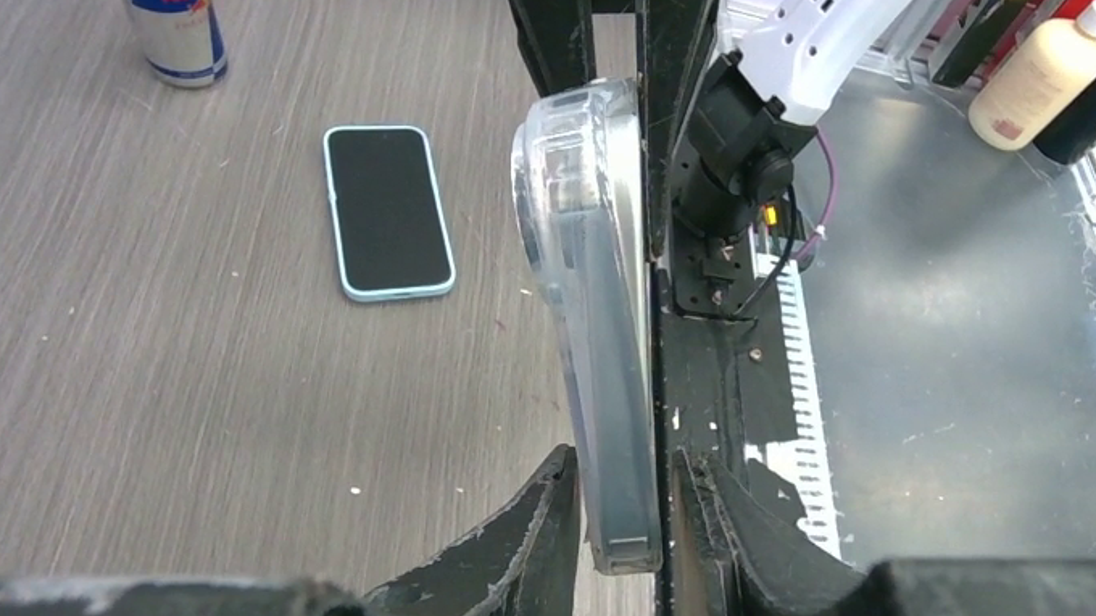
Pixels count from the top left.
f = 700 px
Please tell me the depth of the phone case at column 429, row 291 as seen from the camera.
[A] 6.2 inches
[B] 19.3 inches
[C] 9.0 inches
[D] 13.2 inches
[B] 19.3 inches
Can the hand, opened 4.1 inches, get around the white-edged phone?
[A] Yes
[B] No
[A] Yes
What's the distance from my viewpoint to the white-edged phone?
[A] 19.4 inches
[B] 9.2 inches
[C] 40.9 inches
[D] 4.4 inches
[A] 19.4 inches
